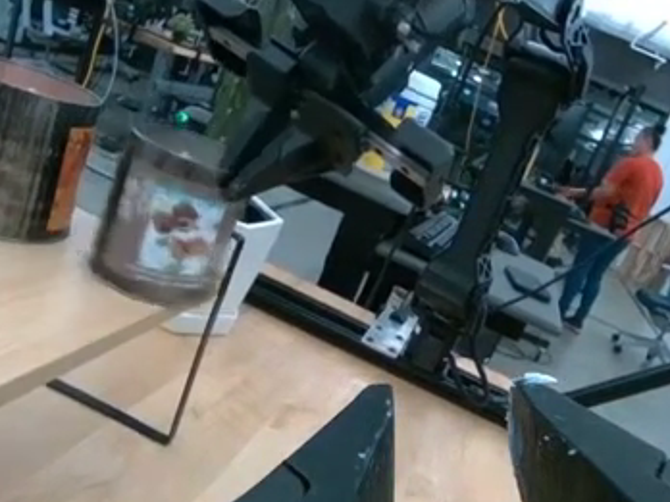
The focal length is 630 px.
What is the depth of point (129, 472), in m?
0.442
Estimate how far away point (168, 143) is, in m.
0.358
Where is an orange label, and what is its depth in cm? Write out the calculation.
Position in the image: (79, 145)
Edge pixels: (56, 229), (83, 127)
Apparent size = √((83 - 56)² + (229 - 127)²) = 106 px
Actual size ≈ 6.5 cm
Depth = focal length × actual size / apparent size = 630 × 6.5 / 106 = 38.6 cm
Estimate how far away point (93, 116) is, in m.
0.365
